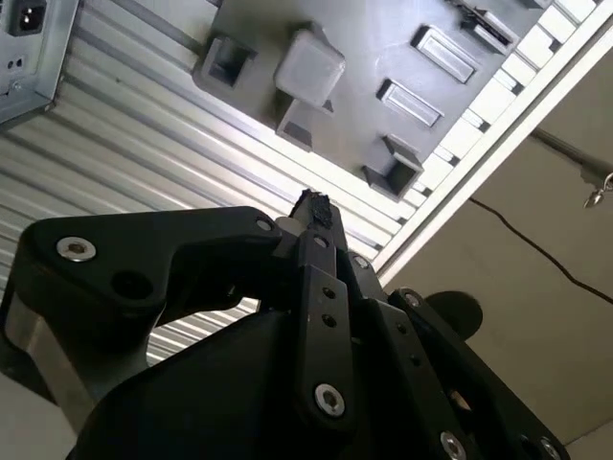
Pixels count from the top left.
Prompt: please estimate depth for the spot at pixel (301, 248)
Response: About 0.110 m.

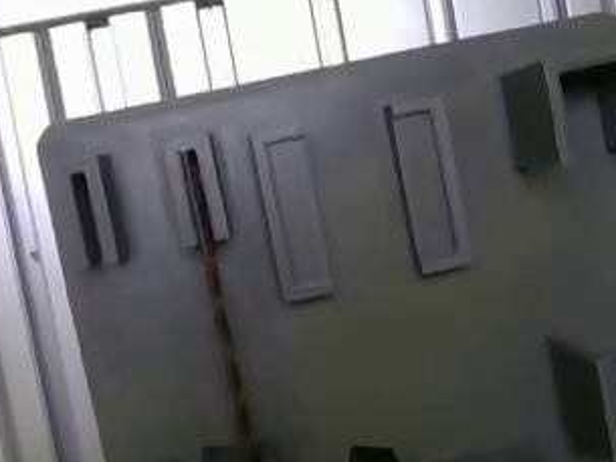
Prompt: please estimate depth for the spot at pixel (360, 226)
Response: About 0.275 m.

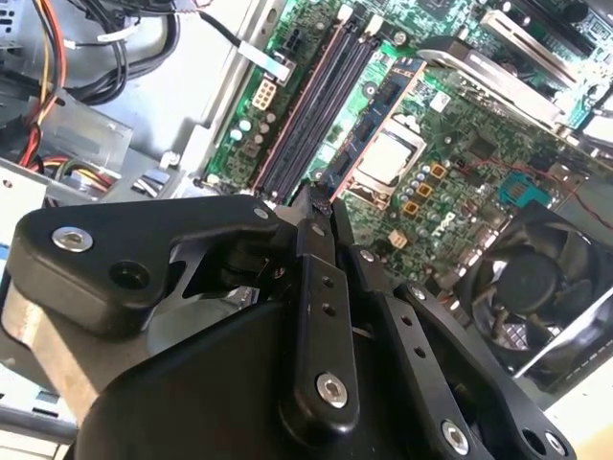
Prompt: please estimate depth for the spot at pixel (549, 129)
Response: About 0.229 m.

